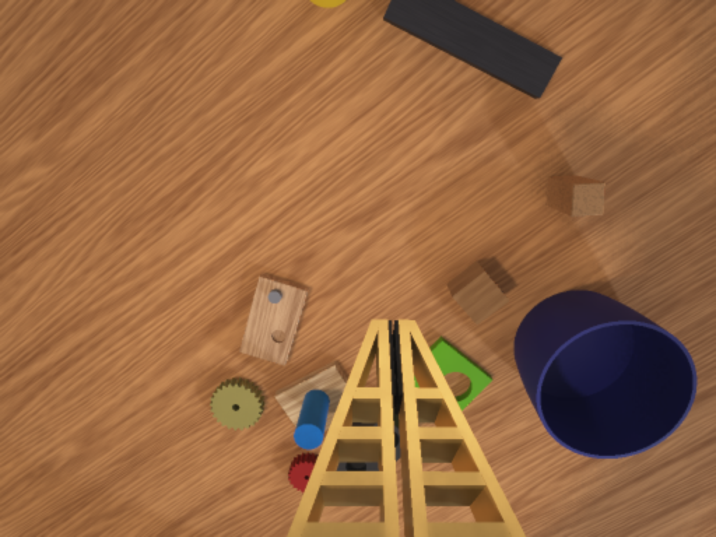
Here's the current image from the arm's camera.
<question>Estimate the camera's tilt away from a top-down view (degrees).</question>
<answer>approx. 16°</answer>
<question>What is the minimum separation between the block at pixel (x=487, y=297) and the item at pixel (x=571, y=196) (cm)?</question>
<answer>approx. 7.7 centimeters</answer>
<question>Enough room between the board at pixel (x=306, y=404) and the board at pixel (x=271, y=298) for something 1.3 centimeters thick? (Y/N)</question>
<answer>Y</answer>
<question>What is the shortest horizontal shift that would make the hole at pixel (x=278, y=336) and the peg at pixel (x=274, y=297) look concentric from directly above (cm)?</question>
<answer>approx. 4.2 centimeters</answer>
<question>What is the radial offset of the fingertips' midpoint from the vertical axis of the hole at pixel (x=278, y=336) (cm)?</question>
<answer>approx. 17.0 centimeters</answer>
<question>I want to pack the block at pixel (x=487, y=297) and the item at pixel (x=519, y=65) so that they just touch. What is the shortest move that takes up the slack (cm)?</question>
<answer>approx. 14.5 centimeters</answer>
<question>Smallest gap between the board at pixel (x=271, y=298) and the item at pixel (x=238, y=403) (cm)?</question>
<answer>approx. 3.2 centimeters</answer>
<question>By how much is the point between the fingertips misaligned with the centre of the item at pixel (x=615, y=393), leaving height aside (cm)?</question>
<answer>approx. 23.5 centimeters</answer>
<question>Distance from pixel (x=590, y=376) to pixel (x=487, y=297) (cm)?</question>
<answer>approx. 14.6 centimeters</answer>
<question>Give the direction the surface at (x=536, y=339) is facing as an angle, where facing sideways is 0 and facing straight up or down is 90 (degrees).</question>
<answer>approx. 3°</answer>
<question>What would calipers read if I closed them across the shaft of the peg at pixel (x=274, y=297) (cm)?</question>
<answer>approx. 1.2 centimeters</answer>
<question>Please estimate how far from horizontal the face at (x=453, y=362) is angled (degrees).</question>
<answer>approx. 1°</answer>
